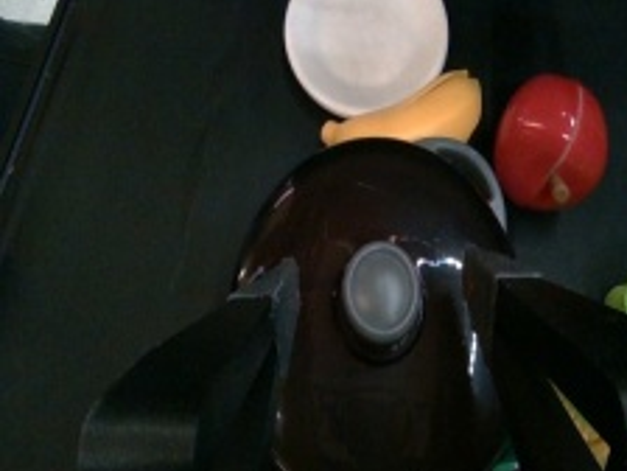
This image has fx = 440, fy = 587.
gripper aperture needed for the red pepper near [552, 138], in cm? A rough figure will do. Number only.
5
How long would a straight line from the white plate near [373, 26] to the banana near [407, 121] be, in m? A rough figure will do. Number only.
0.07
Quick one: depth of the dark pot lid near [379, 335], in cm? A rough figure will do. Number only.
13
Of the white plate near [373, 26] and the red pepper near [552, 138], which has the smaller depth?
red pepper
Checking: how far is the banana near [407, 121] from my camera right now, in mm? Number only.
234
